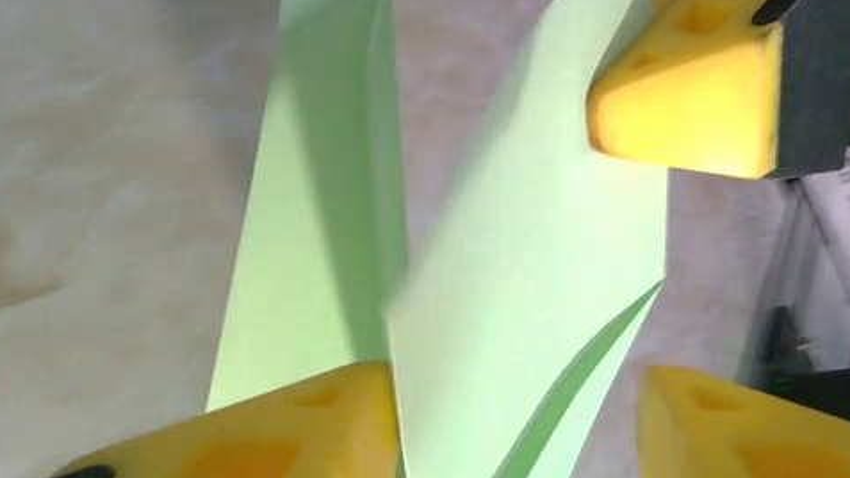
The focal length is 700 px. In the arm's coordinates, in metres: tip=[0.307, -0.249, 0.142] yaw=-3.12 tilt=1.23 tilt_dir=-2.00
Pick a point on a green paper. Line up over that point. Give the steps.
Green paper: pixel (517, 314)
Going straight down, the gripper lands at: (90, 469)
Offset right in the picture ≈ 0.025 m
Offset up in the picture ≈ 0.022 m
Picture right, in the arm's axes = (cos(yaw), sin(yaw)) = (cos(-3.12), sin(-3.12)) = (-1.000, -0.022)
Picture up, in the arm's axes = (-sin(yaw), cos(yaw)) = (0.022, -1.000)
Move = offset right * picture right + offset up * picture up = 0.025 * (-1.000, -0.022) + 0.022 * (0.022, -1.000) = (-0.025, -0.023) m
Goal = tip + move = (0.307, -0.249) + (-0.025, -0.023) = (0.282, -0.272) m
Distance to move = sqrt((-0.025)^2 + (-0.023)^2) = 0.034 m
Lined up already (within 0.02 m)? 0.034 >= 0.02, so no
